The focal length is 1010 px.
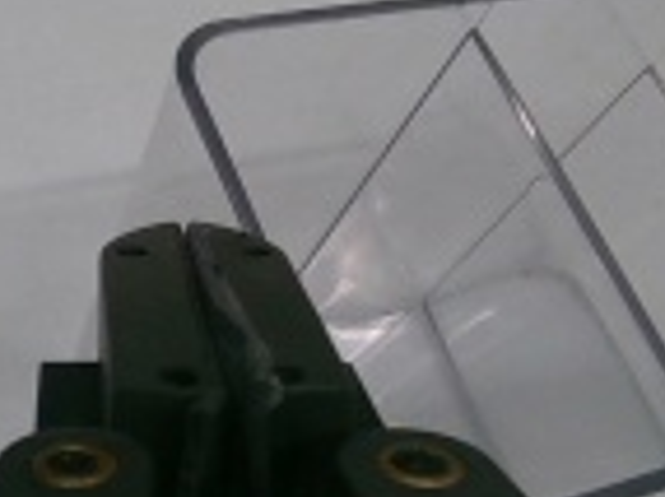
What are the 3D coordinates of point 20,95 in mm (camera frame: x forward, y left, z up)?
(218, 69, 34)

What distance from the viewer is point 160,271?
0.344 feet

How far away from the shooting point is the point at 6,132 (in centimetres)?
21.2

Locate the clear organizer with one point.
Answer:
(620, 211)

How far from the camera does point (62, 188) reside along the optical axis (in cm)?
21.1

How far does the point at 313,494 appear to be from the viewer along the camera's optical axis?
3.22 inches

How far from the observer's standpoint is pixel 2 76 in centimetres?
21.8

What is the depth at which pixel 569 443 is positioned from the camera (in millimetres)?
225

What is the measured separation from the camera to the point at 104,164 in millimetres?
217

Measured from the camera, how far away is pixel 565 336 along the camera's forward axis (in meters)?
0.237

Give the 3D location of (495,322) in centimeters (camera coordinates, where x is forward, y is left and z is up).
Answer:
(23.2, -3.4, -1.7)
